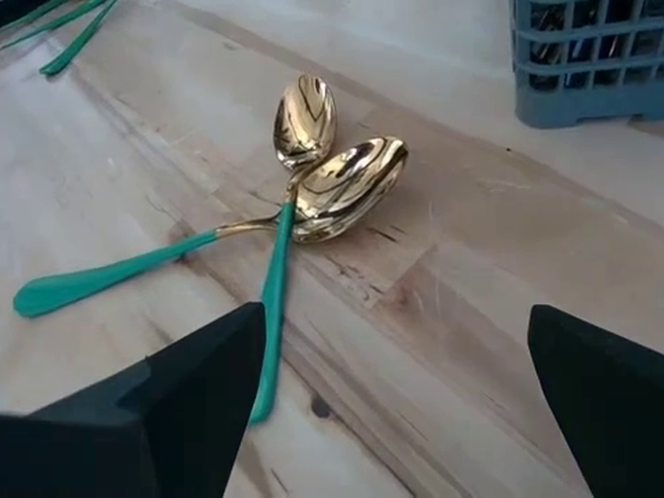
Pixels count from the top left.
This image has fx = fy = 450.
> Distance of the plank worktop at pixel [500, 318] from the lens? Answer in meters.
about 0.154 meters
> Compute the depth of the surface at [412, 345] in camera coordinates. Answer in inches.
about 6.2 inches
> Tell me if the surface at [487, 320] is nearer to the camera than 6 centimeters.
no
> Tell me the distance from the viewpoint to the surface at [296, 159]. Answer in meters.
about 0.221 meters
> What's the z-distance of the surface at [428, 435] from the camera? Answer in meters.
about 0.141 meters
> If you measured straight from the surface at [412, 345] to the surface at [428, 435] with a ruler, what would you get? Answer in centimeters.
about 3.1 centimeters
